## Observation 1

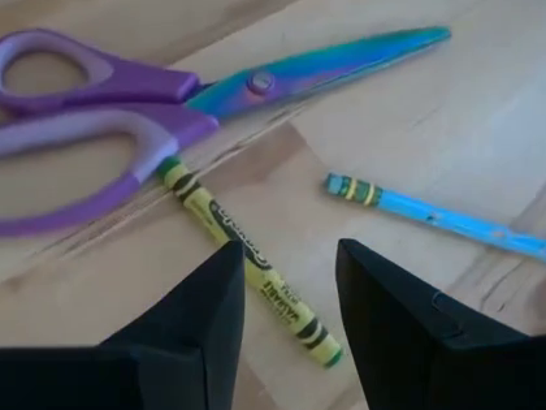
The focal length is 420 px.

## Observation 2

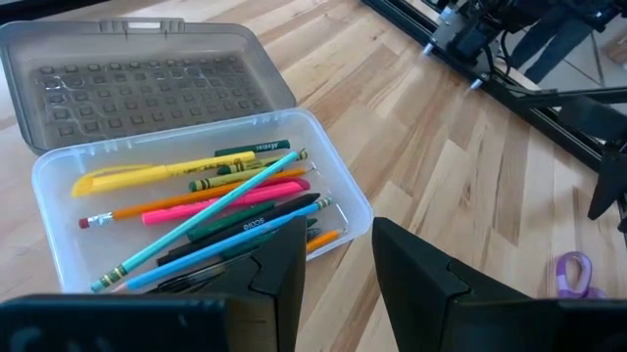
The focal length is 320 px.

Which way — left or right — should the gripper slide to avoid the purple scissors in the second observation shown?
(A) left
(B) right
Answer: (A) left
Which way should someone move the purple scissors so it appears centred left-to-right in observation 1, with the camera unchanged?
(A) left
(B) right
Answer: (B) right
